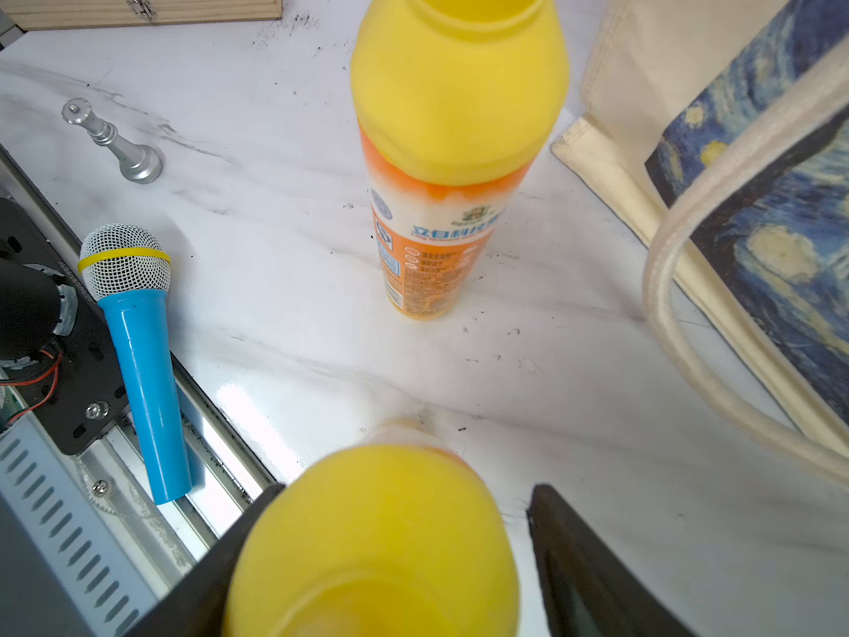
Q1. Would the gripper still be short of the slim yellow-green bottle near (460, 67) after advancing 1 centimetre in the direction it points? Yes or no?
A1. Yes.

Q2. Find the left/right offset of the slim yellow-green bottle near (460, 67) relative to the tips of the gripper. [cm] A rough figure will do.
A2. 1 centimetre to the right.

